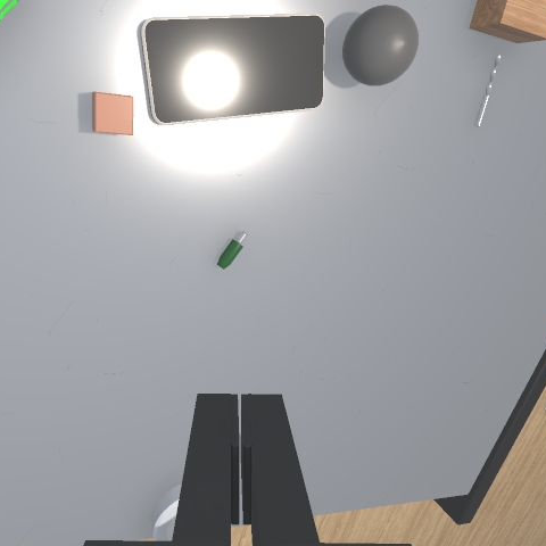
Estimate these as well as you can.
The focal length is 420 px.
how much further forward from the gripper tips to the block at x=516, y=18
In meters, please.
approx. 0.300 meters

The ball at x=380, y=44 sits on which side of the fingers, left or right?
right

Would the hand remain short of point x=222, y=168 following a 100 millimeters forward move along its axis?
yes

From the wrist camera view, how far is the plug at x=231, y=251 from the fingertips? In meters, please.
approx. 0.268 meters

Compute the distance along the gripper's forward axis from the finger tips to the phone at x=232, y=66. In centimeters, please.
approx. 23.9 centimeters

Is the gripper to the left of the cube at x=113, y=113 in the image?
no

